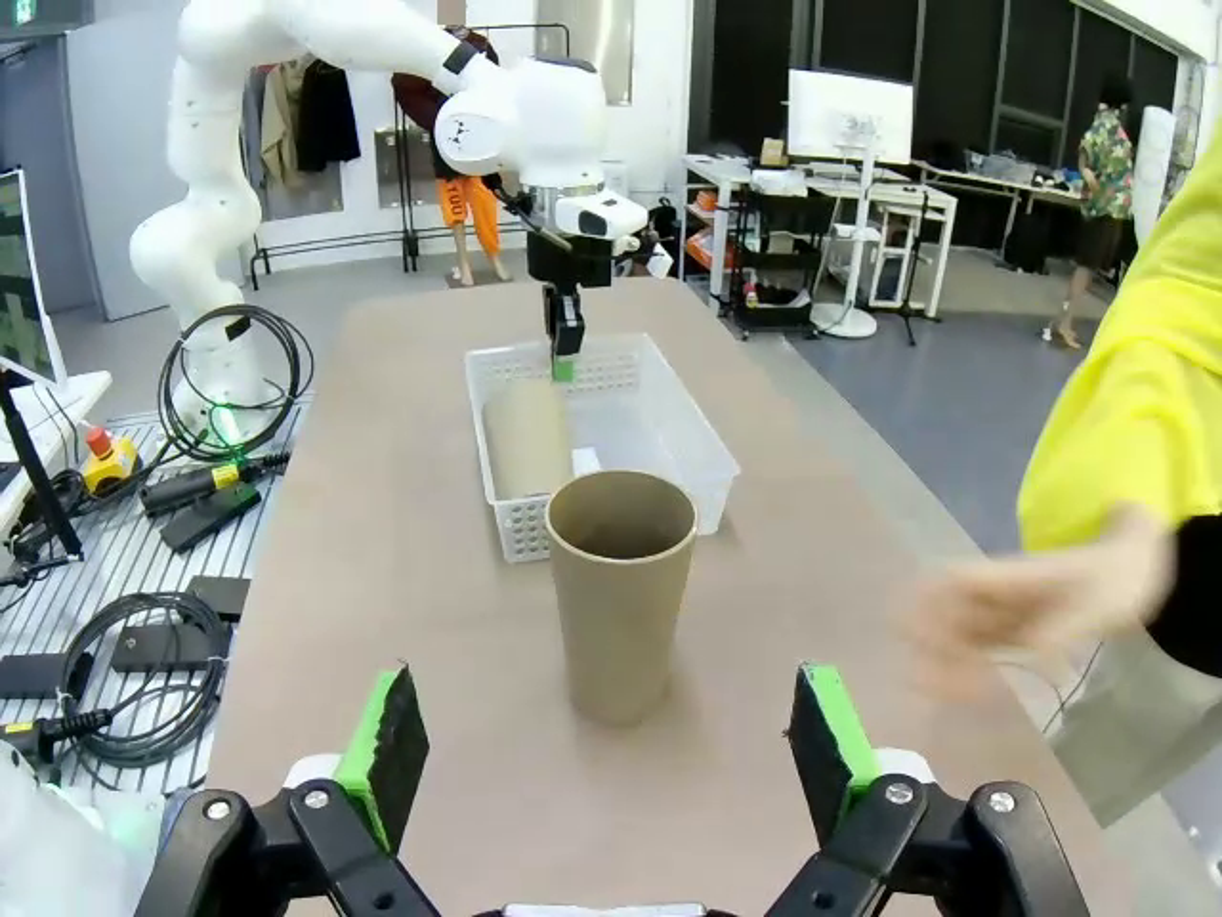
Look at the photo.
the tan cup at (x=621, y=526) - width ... 0.071 metres
